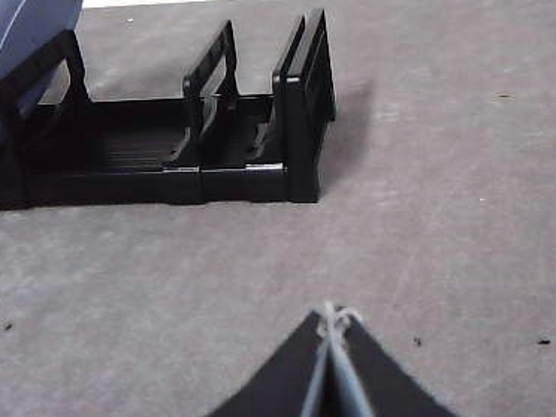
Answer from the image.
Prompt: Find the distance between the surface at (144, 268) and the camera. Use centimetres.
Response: 36.4 centimetres

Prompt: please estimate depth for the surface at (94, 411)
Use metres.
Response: 0.285 metres

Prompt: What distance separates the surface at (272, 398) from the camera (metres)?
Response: 0.093 metres

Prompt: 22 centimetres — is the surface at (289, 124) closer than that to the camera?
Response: no

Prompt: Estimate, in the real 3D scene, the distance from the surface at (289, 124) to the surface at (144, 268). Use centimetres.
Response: 10.9 centimetres

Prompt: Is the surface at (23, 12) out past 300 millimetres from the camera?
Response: yes

